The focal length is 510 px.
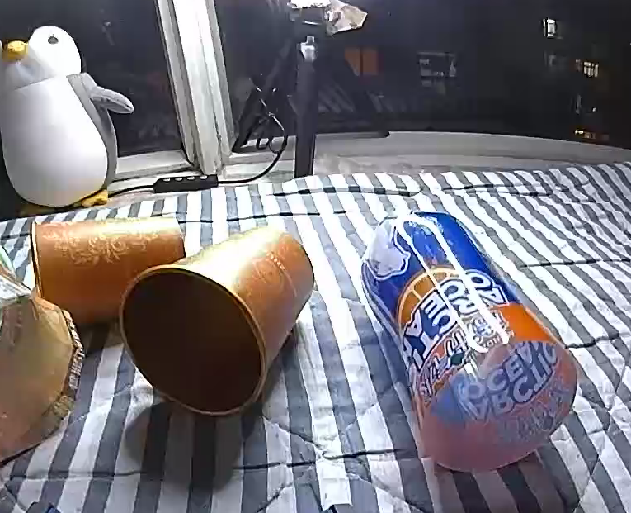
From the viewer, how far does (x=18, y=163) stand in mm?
474

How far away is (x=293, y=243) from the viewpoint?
267 millimetres

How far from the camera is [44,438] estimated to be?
20.3cm

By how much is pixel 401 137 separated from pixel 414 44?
12.2 cm

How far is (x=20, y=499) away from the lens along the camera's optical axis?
0.555 ft

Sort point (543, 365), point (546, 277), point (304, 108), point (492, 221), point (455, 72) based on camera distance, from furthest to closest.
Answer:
point (455, 72), point (304, 108), point (492, 221), point (546, 277), point (543, 365)

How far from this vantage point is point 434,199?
442 millimetres

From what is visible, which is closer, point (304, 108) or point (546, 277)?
point (546, 277)

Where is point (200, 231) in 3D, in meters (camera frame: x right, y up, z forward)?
(-0.090, 0.021, 0.399)

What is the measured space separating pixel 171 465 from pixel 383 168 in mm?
397

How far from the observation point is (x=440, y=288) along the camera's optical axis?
0.666ft

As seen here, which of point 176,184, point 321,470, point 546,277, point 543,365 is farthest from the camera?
point 176,184

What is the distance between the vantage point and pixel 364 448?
0.20m

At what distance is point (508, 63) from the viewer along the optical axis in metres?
0.61

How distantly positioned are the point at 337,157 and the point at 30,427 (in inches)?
17.33

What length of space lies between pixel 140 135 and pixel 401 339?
1.636 ft

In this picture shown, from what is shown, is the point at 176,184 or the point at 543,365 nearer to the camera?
the point at 543,365

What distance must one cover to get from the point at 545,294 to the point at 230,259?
210mm

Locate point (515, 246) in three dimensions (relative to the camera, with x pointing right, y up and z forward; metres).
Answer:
(0.153, 0.014, 0.369)

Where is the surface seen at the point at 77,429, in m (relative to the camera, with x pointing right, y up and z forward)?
(-0.111, -0.079, 0.210)

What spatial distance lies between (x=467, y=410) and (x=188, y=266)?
0.388ft

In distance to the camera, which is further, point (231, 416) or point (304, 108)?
point (304, 108)

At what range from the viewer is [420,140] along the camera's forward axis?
61.2 centimetres
